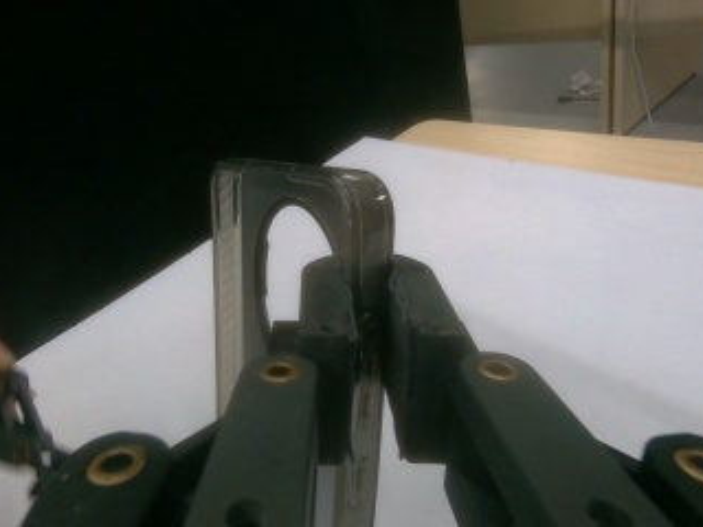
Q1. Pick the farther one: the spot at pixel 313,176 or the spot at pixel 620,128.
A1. spot at pixel 620,128

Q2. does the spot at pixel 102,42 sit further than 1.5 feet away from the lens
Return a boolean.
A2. True

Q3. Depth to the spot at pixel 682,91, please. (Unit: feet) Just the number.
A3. 5.8

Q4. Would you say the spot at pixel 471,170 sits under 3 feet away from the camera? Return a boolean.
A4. True

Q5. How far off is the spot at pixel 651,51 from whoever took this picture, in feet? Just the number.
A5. 5.1

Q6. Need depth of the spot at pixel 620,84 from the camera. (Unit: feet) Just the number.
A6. 5.0

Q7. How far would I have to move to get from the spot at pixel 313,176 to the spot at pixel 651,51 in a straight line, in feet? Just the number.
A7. 6.0

